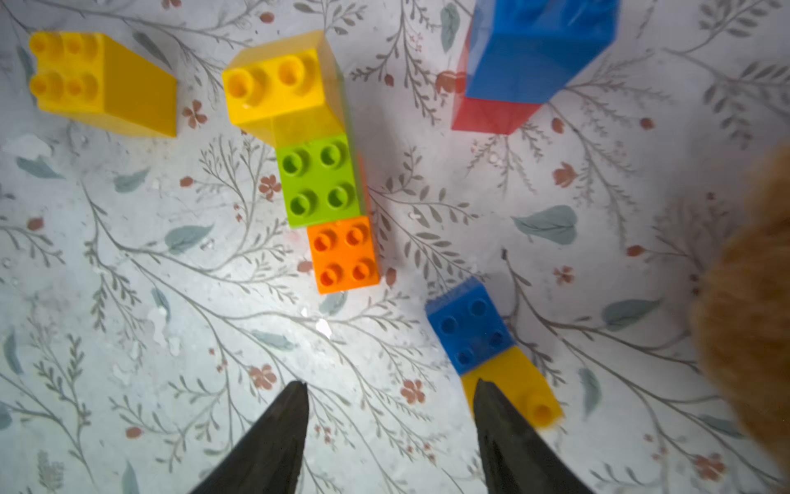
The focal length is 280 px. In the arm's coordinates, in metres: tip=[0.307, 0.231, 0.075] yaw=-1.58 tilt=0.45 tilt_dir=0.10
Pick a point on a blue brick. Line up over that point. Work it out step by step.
Blue brick: at (470, 328)
Spot straight below the gripper: (399, 336)
Error right in the image ≈ 0.034 m
Error up in the image ≈ 0.013 m
Image right, in the arm's axes = (cos(yaw), sin(yaw)) = (cos(-1.58), sin(-1.58)) = (-0.009, -1.000)
Image up, in the arm's axes = (-sin(yaw), cos(yaw)) = (1.000, -0.009)
Move = error right · image right + error up · image up = 0.034 · (-0.009, -1.000) + 0.013 · (1.000, -0.009) = (0.013, -0.034) m
New position = tip + move = (0.307, 0.231) + (0.013, -0.034) = (0.320, 0.197) m
Length of the move = √(0.013² + (-0.034)²) = 0.036 m
Already lined up (within 0.02 m)? 0.036 ≥ 0.02, so no
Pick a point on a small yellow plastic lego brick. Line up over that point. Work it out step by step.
Small yellow plastic lego brick: at (281, 81)
Spot straight below the gripper: (399, 336)
Error right in the image ≈ -0.035 m
Error up in the image ≈ 0.097 m
Image right, in the arm's axes = (cos(yaw), sin(yaw)) = (cos(-1.58), sin(-1.58)) = (-0.009, -1.000)
Image up, in the arm's axes = (-sin(yaw), cos(yaw)) = (1.000, -0.009)
Move = error right · image right + error up · image up = -0.035 · (-0.009, -1.000) + 0.097 · (1.000, -0.009) = (0.097, 0.034) m
New position = tip + move = (0.307, 0.231) + (0.097, 0.034) = (0.404, 0.265) m
Length of the move = √(0.097² + 0.034²) = 0.103 m
Already lined up (within 0.02 m)? 0.103 ≥ 0.02, so no
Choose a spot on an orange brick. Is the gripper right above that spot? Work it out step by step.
Orange brick: at (341, 241)
Spot straight below the gripper: (399, 336)
Error right in the image ≈ -0.028 m
Error up in the image ≈ 0.051 m
Image right, in the arm's axes = (cos(yaw), sin(yaw)) = (cos(-1.58), sin(-1.58)) = (-0.009, -1.000)
Image up, in the arm's axes = (-sin(yaw), cos(yaw)) = (1.000, -0.009)
Move = error right · image right + error up · image up = -0.028 · (-0.009, -1.000) + 0.051 · (1.000, -0.009) = (0.051, 0.028) m
New position = tip + move = (0.307, 0.231) + (0.051, 0.028) = (0.358, 0.259) m
Length of the move = √(0.051² + 0.028²) = 0.058 m
Lined up (within 0.02 m)? 0.058 ≥ 0.02, so no
